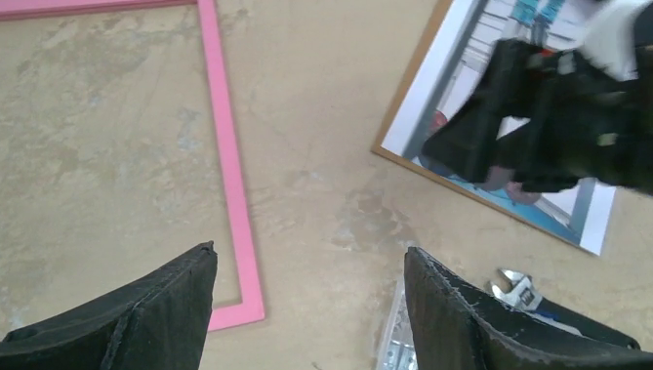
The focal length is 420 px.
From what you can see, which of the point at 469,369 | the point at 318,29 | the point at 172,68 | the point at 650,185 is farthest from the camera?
the point at 318,29

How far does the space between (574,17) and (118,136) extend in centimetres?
66.6

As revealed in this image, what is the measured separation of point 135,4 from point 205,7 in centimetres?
9.2

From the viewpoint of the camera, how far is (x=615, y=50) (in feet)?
0.83

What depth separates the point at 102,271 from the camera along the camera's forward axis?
1.450 ft

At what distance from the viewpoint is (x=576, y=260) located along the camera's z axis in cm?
50.3

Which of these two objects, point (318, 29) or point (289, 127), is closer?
point (289, 127)

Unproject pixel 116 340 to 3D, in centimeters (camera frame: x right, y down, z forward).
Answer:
(-3.9, 2.9, 7.7)

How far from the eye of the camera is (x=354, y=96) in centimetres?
54.2

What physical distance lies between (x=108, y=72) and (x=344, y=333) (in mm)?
418

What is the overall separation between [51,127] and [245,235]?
261mm

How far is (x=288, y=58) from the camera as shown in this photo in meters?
0.55

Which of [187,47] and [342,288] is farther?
[187,47]

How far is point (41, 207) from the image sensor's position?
0.46 metres

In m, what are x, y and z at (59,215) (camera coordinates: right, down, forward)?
(-0.290, 0.033, 0.456)

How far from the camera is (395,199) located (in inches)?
19.81

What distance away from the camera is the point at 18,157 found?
1.546 feet

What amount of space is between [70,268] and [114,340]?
1.421 ft

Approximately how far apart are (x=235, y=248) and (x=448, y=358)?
1.283 feet

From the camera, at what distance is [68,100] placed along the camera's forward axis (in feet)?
1.64

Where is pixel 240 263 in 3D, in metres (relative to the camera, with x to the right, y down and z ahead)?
(-0.093, 0.084, 0.455)

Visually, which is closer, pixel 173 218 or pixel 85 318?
pixel 85 318

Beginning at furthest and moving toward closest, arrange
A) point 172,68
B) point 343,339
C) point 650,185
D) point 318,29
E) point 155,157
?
point 318,29
point 172,68
point 155,157
point 343,339
point 650,185
